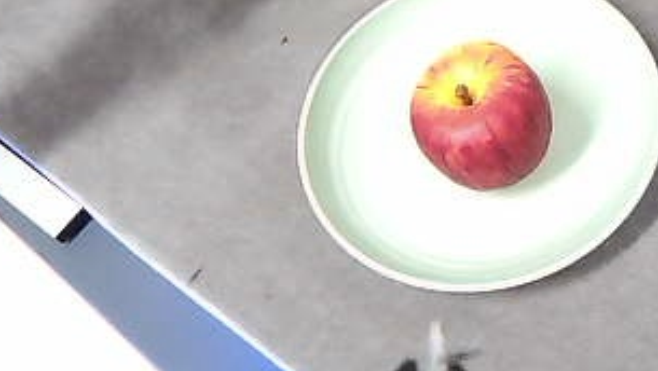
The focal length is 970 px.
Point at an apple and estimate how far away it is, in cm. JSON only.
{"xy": [482, 104], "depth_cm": 47.5}
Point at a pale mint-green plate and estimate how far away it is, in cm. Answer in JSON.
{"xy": [432, 234], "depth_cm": 52.0}
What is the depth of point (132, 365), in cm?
53.5
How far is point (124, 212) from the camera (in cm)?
57.1
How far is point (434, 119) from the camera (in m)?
0.482
